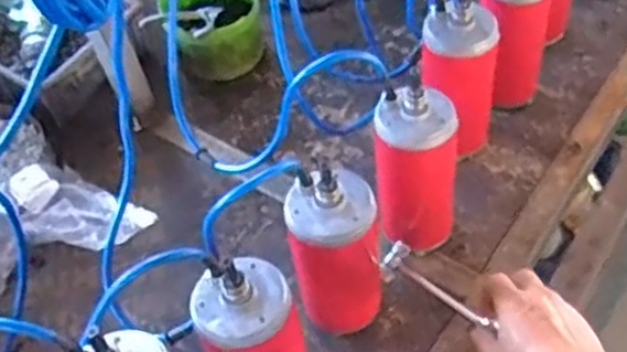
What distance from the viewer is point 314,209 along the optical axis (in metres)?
0.598

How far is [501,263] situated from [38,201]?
19.26 inches

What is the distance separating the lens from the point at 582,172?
797mm

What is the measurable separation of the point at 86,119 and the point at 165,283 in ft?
0.815

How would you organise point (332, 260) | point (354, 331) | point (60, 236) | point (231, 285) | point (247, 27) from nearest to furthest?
1. point (231, 285)
2. point (332, 260)
3. point (354, 331)
4. point (60, 236)
5. point (247, 27)

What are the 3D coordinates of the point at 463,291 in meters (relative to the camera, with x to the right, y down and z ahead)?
(0.150, 0.116, 0.715)

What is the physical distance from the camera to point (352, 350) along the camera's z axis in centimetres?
69.8

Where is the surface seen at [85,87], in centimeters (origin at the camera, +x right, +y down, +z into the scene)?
(-26.3, -10.2, 90.4)

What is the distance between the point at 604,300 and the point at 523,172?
744 millimetres

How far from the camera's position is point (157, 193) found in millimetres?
850

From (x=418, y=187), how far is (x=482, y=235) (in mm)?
127

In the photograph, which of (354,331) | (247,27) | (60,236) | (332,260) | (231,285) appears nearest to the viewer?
(231,285)

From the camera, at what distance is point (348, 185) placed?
602 millimetres

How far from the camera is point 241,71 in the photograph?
0.916 meters

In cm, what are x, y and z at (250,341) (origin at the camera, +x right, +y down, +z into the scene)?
(-4.5, 12.2, 54.2)

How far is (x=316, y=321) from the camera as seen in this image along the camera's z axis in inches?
27.96

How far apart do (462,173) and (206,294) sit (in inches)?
14.73

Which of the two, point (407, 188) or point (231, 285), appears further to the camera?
point (407, 188)

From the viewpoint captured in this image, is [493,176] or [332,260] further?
[493,176]

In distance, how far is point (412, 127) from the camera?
2.106ft

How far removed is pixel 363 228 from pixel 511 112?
36.0 centimetres

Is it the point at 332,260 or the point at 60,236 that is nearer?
the point at 332,260

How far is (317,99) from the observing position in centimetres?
92.1
